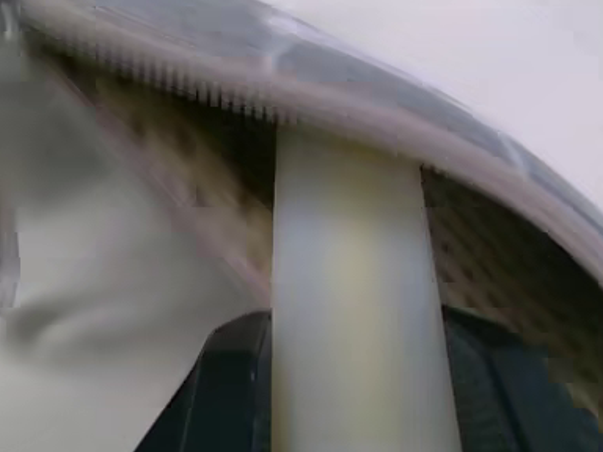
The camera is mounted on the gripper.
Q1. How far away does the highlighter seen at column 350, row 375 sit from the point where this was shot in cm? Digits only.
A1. 8.2

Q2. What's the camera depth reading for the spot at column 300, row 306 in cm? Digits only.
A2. 8.8

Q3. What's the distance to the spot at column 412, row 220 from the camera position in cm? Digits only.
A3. 9.5

